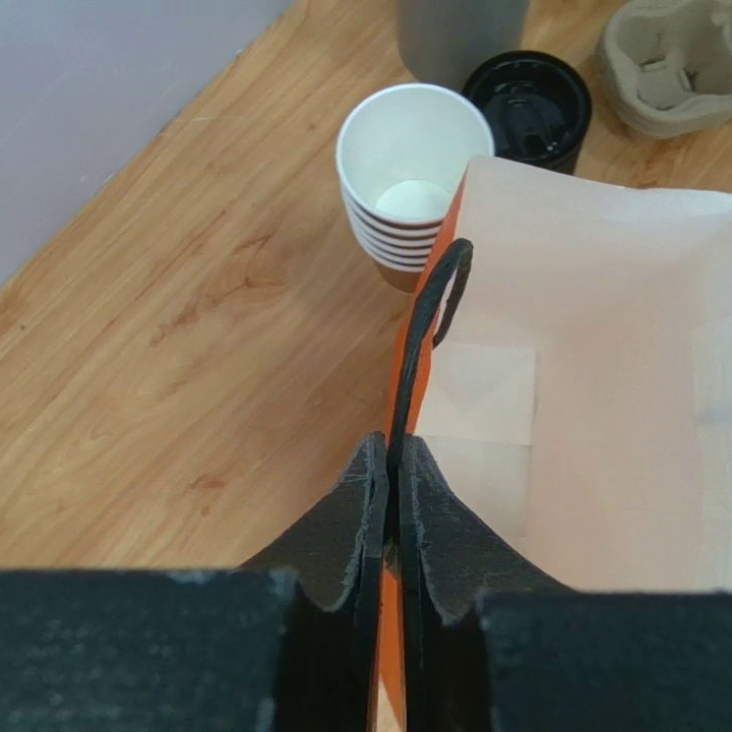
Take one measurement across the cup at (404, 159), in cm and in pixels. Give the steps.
Physical size ≈ 10.0 cm
Edges: (357, 238), (447, 90)
Size in the image = √((447 - 357)² + (238 - 90)²) = 173 px
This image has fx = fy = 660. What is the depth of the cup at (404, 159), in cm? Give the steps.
Depth = focal length × physical size / size in the image = 660 × 10.0 / 173 = 38.2 cm
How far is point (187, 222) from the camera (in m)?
0.54
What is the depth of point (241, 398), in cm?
50.8
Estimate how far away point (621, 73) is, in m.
0.48
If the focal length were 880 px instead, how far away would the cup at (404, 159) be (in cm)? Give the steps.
Depth = focal length × physical size / size in the image = 880 × 10.0 / 173 = 50.9 cm
